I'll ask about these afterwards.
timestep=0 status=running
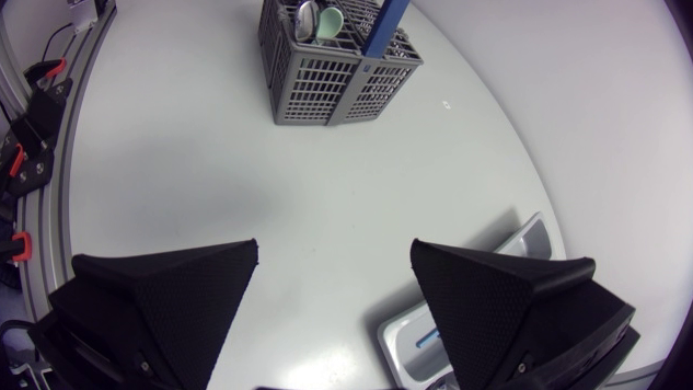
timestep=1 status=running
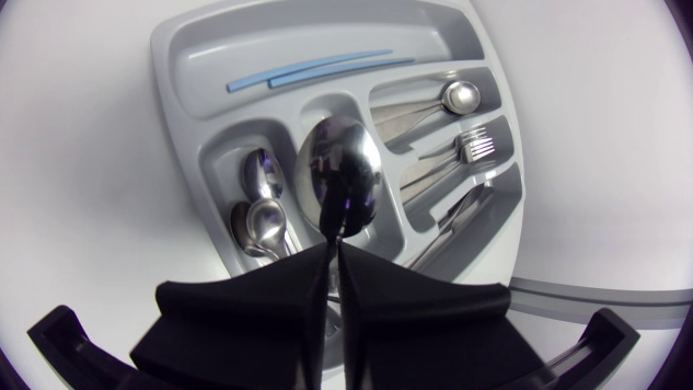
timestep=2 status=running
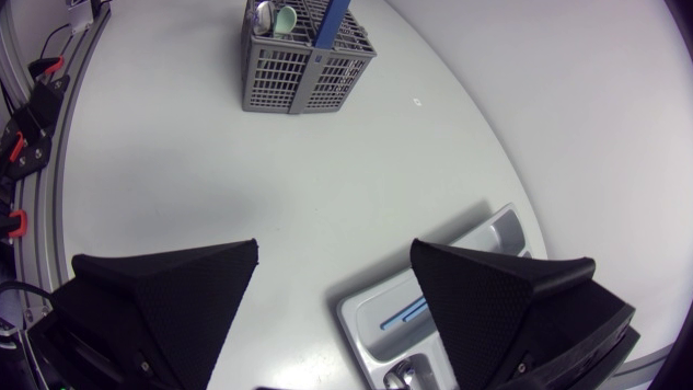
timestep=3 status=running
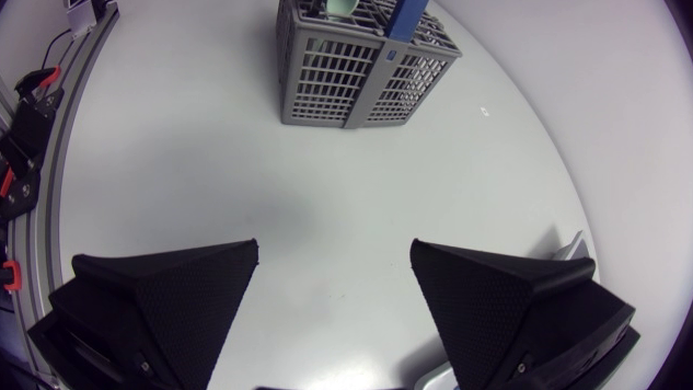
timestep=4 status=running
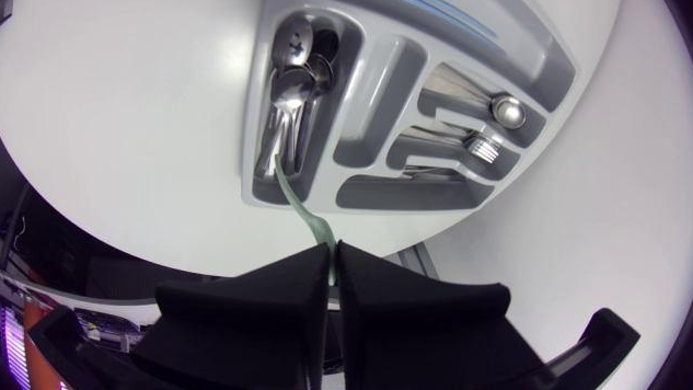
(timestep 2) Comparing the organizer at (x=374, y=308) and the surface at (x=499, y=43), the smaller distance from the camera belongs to the organizer at (x=374, y=308).
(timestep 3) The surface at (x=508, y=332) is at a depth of 0.043 m.
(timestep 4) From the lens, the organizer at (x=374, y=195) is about 0.300 m away.
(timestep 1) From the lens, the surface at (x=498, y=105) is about 0.264 m away.
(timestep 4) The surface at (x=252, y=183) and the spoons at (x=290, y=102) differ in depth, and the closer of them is the spoons at (x=290, y=102).
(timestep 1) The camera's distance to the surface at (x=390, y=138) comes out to 0.228 m.
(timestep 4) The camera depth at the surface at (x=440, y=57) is 0.156 m.
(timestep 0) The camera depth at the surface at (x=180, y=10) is 0.294 m.
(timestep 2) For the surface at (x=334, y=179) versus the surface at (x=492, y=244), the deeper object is the surface at (x=492, y=244).
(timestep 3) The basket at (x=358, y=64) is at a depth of 0.178 m.
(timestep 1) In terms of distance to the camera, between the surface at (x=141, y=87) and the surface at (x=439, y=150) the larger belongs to the surface at (x=439, y=150).
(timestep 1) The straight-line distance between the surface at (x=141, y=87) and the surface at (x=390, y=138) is 0.218 m.
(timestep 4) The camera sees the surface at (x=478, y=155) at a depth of 0.326 m.
